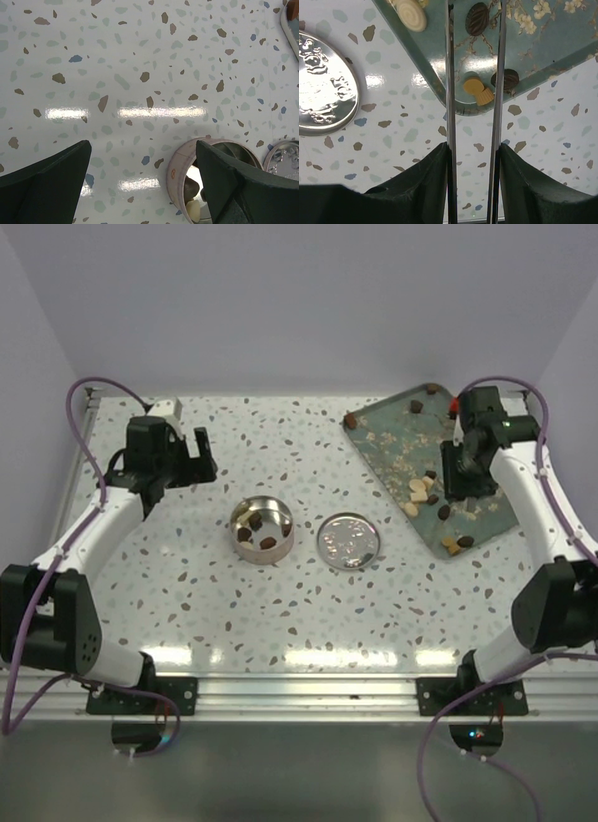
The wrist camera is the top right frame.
- Length of the dark chocolate at (477, 17)?
- From one end to the other, the dark chocolate at (477, 17) is roughly 3.6 cm.
- Width across the dark chocolate at (477, 17), please.
- The width across the dark chocolate at (477, 17) works out to 2.5 cm.
- Guess how far the dark chocolate at (477, 17) is from the lens.
- Judging by eye, the dark chocolate at (477, 17) is 24.5 cm from the camera.
